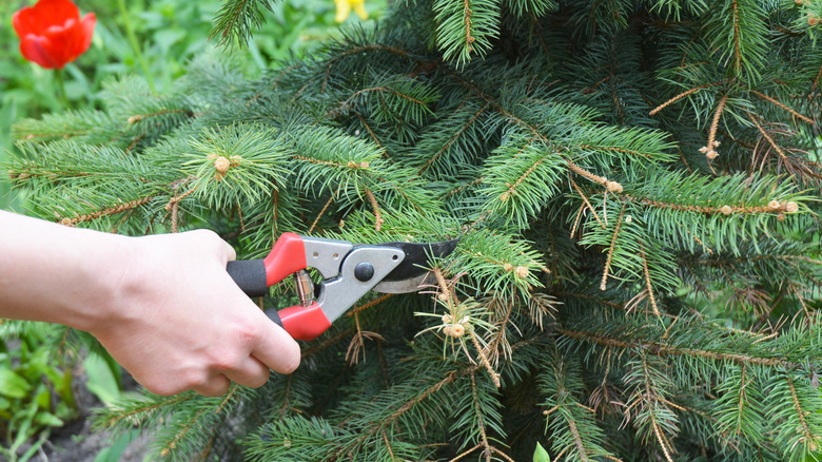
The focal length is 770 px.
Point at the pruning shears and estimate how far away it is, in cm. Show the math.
Location: (336, 275)
Edge pixels: (241, 288), (454, 248)
Apparent span = √((454 - 241)² + (288 - 248)²) = 217 px
Actual span ≈ 12.3 cm
Depth = focal length · actual span / apparent span = 770 · 12.3 / 217 = 43.6 cm
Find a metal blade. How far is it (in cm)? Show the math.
Location: (417, 258)
Edge pixels: (379, 283), (458, 239)
Apparent span = √((458 - 379)² + (283 - 239)²) = 90 px
Actual span ≈ 5.1 cm
Depth = focal length · actual span / apparent span = 770 · 5.1 / 90 = 43.6 cm
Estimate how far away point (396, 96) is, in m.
0.519
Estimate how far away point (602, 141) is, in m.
0.451
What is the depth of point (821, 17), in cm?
43.9
